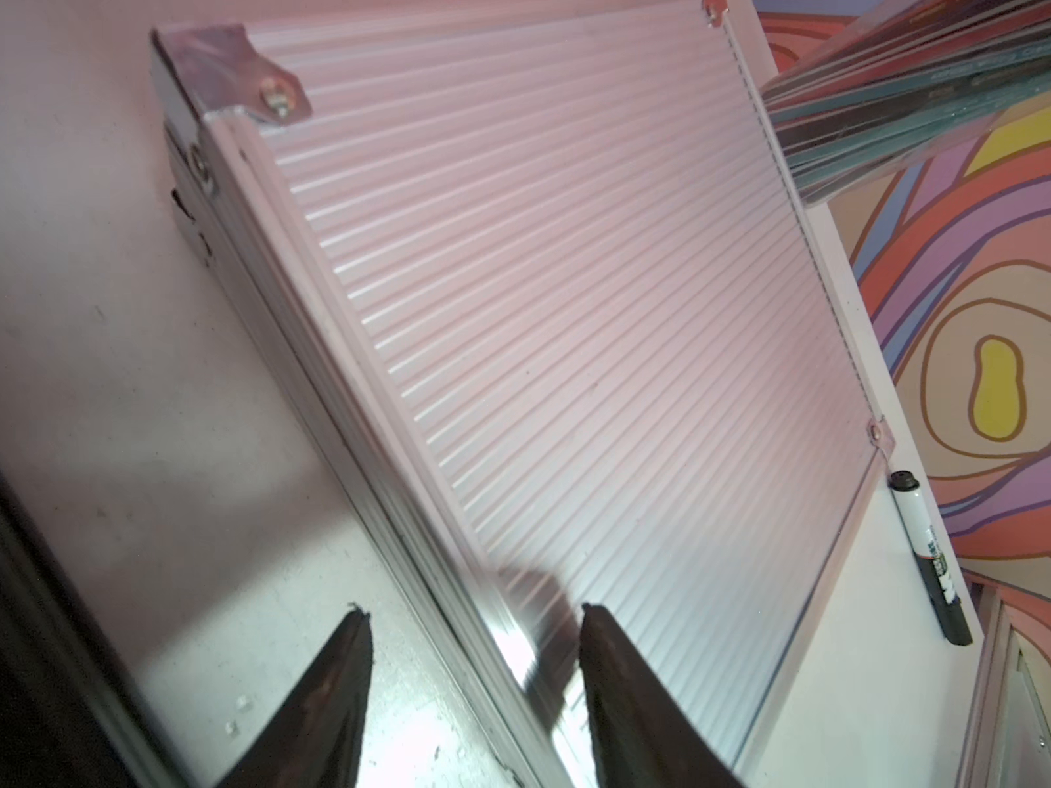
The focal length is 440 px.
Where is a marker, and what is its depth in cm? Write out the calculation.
Pixel: (934, 567)
Endpoints: (899, 471), (962, 645)
Span in the image = √((962 − 899)² + (645 − 471)²) = 185 px
True span ≈ 14.7 cm
Distance from the camera = focal length × true span / span in the image = 440 × 14.7 / 185 = 35.0 cm
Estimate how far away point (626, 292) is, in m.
0.12
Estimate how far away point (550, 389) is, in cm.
10.4
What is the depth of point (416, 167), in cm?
9.5
